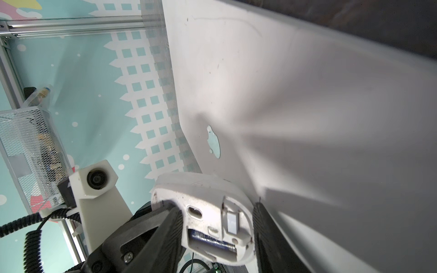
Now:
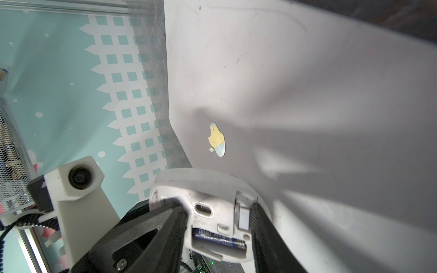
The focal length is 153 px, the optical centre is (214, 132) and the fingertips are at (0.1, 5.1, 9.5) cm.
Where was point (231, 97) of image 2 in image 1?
[218, 101]
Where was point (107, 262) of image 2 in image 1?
[116, 254]
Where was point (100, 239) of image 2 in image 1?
[112, 233]
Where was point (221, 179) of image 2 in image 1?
[211, 183]
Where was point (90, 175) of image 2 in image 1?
[105, 176]
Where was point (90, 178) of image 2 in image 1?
[106, 179]
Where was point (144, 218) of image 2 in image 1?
[145, 217]
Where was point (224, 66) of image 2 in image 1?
[209, 72]
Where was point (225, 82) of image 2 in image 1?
[212, 87]
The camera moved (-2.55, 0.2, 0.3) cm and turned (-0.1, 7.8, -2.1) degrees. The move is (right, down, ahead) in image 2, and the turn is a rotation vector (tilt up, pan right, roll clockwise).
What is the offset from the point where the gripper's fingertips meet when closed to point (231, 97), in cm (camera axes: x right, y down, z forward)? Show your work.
Match in image 1: (218, 101)
Lens distortion: small
With the camera's turn undone = (218, 101) rotated by (0.1, -7.8, 2.1) degrees = (198, 100)
Parallax in x = 198 - 231 = -33 px
Pixels from centre = 198 - 214 = -16 px
Depth = (focal length × move right - pixels from centre × move ahead) / parallax = (153 × (-2.55) - (-16) × 0.3) / (-33) = (-390.15 - (-4.8)) / (-33) = -385.35 / (-33) = 11.7 cm
Right of the camera ≈ 1.3 cm
Down from the camera ≈ -2.5 cm
Offset = (right, down, depth) - fingertips = (1.3, -2.5, 11.7) - (0.1, 5.1, 9.5) = (1.2, -7.6, 2.2) cm
Between the fingers? no
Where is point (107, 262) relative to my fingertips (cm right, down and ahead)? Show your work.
Match in image 1: (116, 254)
Lens distortion: small
With the camera's turn undone = (116, 254) rotated by (0.1, -7.8, 2.1) degrees = (79, 262)
Parallax in x = 79 - 107 = -28 px
Pixels from centre = 79 - 214 = -135 px
Depth = (focal length × move right - pixels from centre × move ahead) / parallax = (153 × (-2.55) - (-135) × 0.3) / (-28) = (-390.15 - (-40.5)) / (-28) = -349.65 / (-28) = 12.5 cm
Right of the camera ≈ -8.8 cm
Down from the camera ≈ 9.9 cm
Offset = (right, down, depth) - fingertips = (-8.8, 9.9, 12.5) - (0.1, 5.1, 9.5) = (-8.9, 4.8, 3.0) cm
Between the fingers? no
